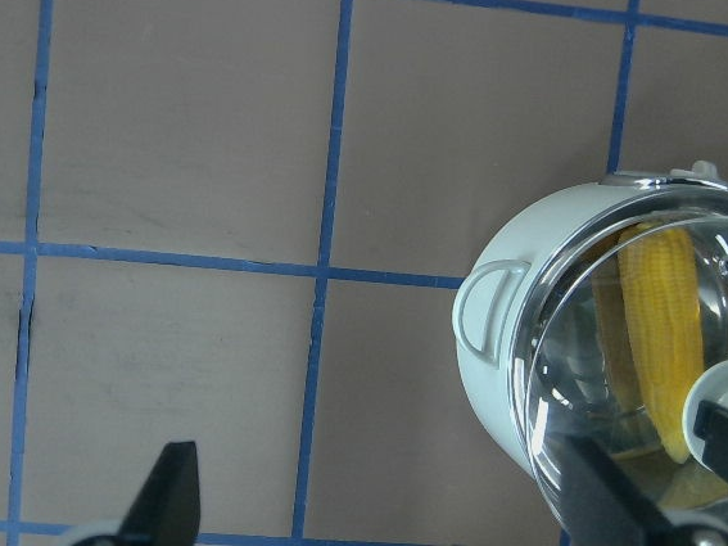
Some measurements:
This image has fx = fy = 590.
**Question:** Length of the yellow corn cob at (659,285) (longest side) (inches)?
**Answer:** 6.8

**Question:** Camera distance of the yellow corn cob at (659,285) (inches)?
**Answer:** 16.9

